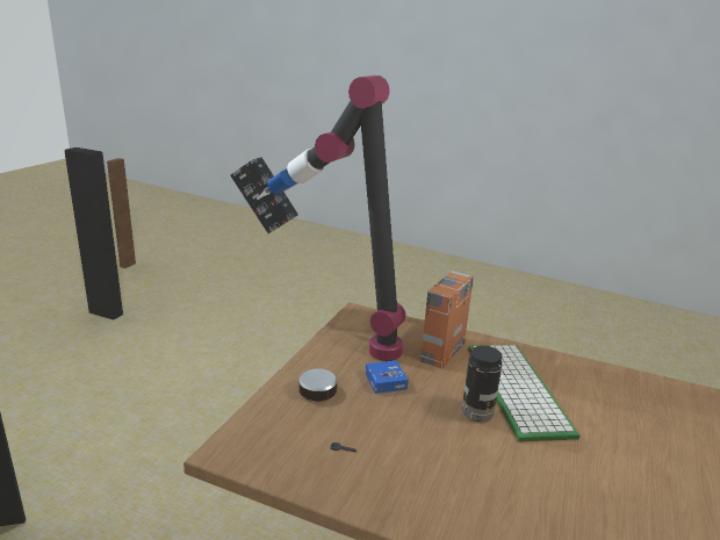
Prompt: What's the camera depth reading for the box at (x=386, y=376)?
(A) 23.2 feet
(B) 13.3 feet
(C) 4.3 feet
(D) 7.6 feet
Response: C

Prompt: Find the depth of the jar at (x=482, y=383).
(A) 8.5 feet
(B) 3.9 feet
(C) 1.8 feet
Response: B

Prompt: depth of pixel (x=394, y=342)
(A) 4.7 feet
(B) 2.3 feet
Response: A

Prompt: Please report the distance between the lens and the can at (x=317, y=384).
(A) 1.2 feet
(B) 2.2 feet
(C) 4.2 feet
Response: C

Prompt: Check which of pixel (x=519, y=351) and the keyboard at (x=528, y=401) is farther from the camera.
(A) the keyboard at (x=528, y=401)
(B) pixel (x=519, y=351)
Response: B

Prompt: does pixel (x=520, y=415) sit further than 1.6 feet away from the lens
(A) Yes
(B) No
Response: A

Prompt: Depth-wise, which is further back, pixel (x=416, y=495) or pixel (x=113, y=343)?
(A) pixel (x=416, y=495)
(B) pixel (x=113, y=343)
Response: B

